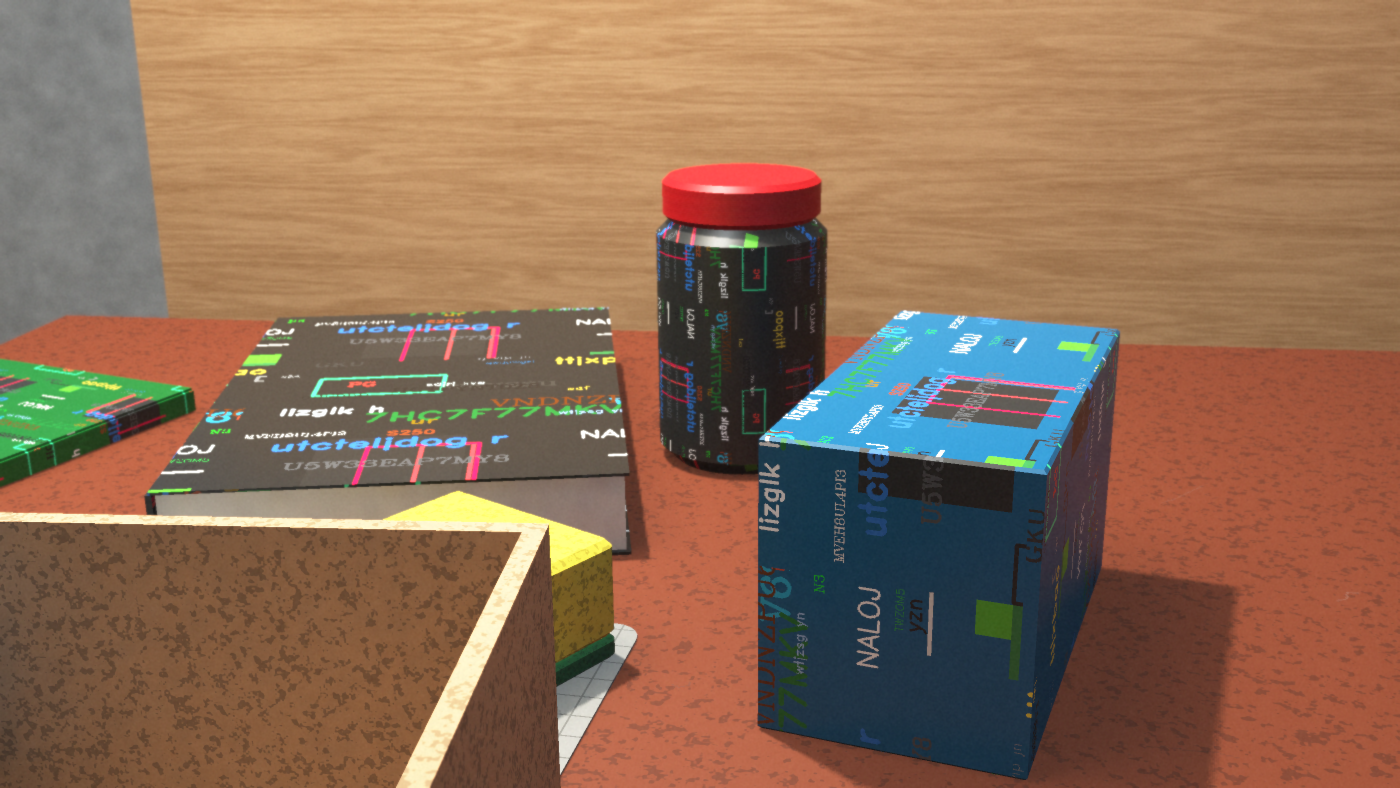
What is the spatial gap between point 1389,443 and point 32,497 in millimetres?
494

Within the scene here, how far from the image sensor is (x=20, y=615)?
0.293 meters

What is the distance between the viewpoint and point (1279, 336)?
797 millimetres

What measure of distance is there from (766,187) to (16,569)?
277 millimetres

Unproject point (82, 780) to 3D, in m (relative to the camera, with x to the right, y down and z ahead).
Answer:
(-0.129, 0.080, 0.304)

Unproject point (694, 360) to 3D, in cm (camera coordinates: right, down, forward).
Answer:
(-0.2, -1.2, 51.0)

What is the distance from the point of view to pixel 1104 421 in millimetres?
406

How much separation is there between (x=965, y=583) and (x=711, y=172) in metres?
0.238

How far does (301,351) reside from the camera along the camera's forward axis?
585mm

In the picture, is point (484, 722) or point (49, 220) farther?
point (49, 220)

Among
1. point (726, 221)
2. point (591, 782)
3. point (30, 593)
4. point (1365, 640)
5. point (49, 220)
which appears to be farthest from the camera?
point (49, 220)

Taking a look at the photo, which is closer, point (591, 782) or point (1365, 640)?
point (591, 782)

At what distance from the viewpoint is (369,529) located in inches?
11.08

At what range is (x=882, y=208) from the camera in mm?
807

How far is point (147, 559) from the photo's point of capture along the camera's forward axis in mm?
287

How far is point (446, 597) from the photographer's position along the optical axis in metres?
0.285

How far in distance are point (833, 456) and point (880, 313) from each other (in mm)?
507
